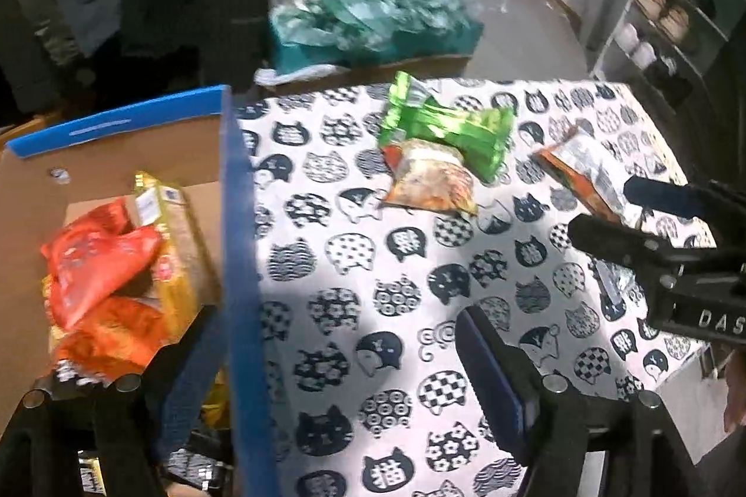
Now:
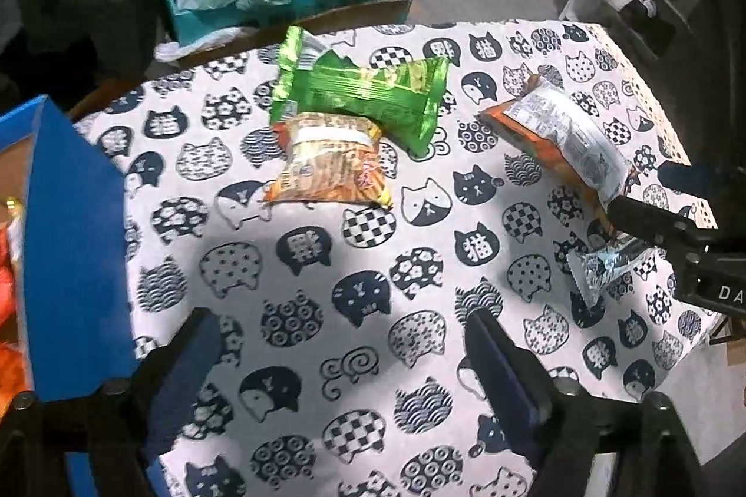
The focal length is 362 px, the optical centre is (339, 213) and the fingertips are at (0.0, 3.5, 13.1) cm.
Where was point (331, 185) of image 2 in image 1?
[430, 195]
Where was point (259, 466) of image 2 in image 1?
[365, 416]
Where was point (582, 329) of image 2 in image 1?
[609, 322]
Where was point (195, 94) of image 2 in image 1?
[315, 114]
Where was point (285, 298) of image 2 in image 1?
[392, 279]
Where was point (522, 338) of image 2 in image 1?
[564, 325]
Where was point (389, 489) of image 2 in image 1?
[469, 438]
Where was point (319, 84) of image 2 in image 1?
[425, 118]
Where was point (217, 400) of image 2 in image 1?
[337, 356]
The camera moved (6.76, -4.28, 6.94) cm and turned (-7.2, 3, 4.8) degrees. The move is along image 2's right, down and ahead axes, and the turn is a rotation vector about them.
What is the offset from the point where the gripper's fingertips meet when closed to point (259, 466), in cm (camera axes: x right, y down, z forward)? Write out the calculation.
Same point in image 1: (365, 416)
Lens distortion: too large to triangulate
Estimated depth ≈ 18.2 cm
Right of the camera ≈ -5.0 cm
Down from the camera ≈ 15.9 cm
Offset = (right, down, depth) - fingertips = (-5.0, 15.9, 18.2) - (0.0, 3.5, 13.1) = (-5.0, 12.4, 5.1) cm
Would the fingertips close on that exact spot? no
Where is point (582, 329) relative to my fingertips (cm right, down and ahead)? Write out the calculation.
Same point in image 1: (609, 322)
Lens distortion: significant, but it mostly cancels in the depth
With the camera's turn undone = (609, 322) rotated by (7.2, -3, -4.8) degrees = (580, 250)
Disparity in y = 250 - 329 = -79 px
Pixels from centre = 250 - 213 = 37 px
Depth = (focal length · move down - pixels from centre · move ahead) / disparity = (362 · (-4.28) - 37 · 6.94) / (-79) = (-1549.36 - 256.78) / (-79) = -1806.14 / (-79) = 22.9 cm
Right of the camera ≈ 19.3 cm
Down from the camera ≈ 9.2 cm
Offset = (right, down, depth) - fingertips = (19.3, 9.2, 22.9) - (0.0, 3.5, 13.1) = (19.3, 5.7, 9.8) cm
Would the fingertips close on that exact spot? no
